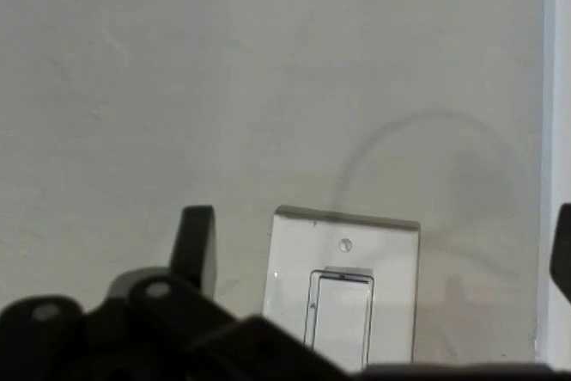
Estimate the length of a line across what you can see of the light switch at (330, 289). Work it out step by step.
Actual span ≈ 7.9 cm
Edges: (266, 281), (415, 300)
Span in the image = √((415 - 266)² + (300 - 281)²) = 150 px
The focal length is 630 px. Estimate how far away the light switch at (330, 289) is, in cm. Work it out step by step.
Distance = focal length × actual span / span in the image = 630 × 7.9 / 150 = 33.2 cm
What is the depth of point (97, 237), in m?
0.34
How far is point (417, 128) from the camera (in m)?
0.36
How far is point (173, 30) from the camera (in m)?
0.37
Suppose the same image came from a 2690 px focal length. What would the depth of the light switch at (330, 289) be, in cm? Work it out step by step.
Distance = focal length × actual span / span in the image = 2690 × 7.9 / 150 = 141.7 cm
